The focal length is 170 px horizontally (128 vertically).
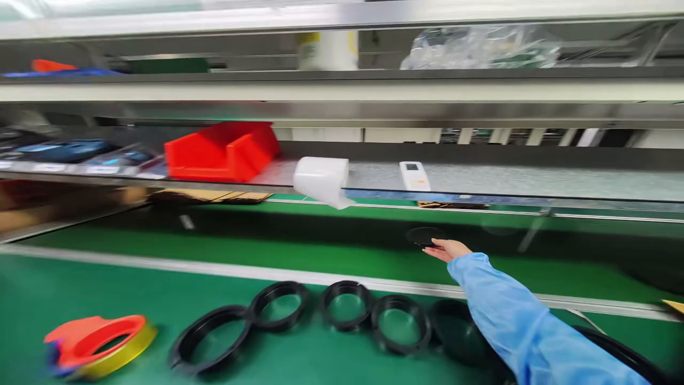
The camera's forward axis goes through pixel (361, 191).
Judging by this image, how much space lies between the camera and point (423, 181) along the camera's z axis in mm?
378

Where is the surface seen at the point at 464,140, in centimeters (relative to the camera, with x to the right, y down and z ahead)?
(141.5, -92.2, 233.3)

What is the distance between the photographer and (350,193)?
363 millimetres

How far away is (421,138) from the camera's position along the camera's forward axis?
2.409 meters

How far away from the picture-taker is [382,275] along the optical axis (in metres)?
0.598

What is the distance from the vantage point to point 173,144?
0.392 meters

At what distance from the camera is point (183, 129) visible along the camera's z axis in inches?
25.83

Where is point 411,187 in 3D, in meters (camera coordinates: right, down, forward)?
(0.109, -0.011, 0.368)

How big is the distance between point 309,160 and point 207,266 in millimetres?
573

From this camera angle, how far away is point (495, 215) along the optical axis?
920 mm

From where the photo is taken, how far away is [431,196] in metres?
0.360

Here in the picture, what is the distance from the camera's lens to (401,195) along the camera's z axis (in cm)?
36.2

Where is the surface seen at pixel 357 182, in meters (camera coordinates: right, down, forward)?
(-0.007, -0.027, 0.412)
